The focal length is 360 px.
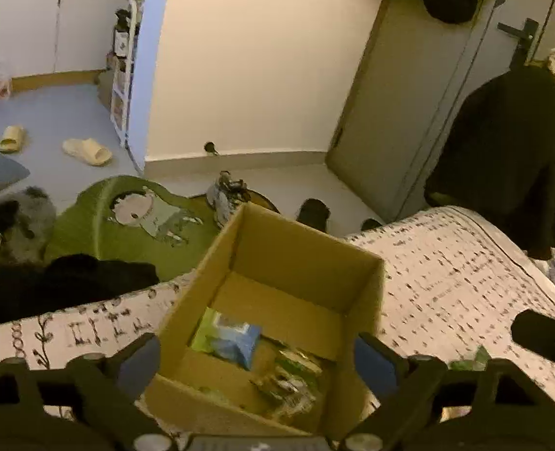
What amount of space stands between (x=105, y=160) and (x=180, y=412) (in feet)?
4.127

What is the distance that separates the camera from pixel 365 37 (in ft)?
4.641

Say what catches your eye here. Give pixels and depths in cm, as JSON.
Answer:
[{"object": "green cartoon rug", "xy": [135, 219], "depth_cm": 109.7}, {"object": "open cardboard box", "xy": [301, 243], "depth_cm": 35.8}, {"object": "blue-green packet", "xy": [231, 338], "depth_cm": 32.0}]

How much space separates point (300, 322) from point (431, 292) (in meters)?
0.224

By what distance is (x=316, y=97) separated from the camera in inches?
59.26

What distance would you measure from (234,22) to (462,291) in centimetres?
108.7

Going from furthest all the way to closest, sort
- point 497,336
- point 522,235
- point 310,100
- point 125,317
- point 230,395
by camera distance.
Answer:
point 310,100 > point 522,235 > point 497,336 > point 125,317 > point 230,395

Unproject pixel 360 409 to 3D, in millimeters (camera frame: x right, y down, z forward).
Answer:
(58, 124, 219)

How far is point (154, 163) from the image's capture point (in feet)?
4.191

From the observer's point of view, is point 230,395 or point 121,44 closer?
point 230,395

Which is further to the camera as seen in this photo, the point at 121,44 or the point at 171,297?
the point at 121,44

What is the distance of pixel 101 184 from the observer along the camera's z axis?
1.175 meters

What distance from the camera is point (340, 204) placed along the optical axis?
1.518 m

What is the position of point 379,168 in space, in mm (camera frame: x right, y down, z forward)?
(448, -254, 1529)

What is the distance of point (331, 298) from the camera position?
15.07 inches

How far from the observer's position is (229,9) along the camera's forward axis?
3.481 ft

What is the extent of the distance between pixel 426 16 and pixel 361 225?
91.8 cm

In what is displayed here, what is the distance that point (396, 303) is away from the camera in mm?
446
